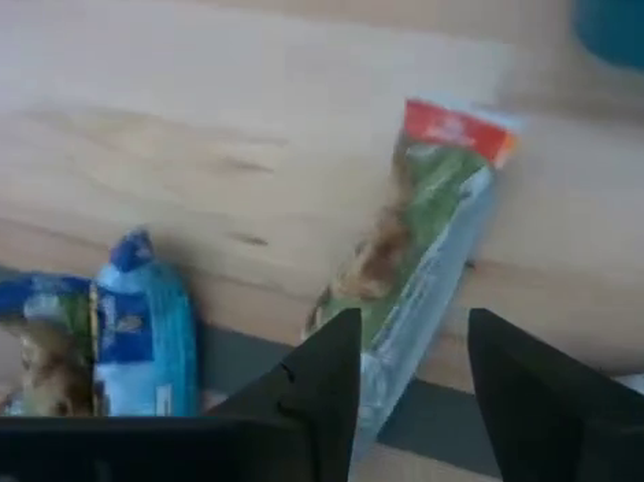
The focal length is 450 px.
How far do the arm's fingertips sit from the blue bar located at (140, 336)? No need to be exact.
10 cm.
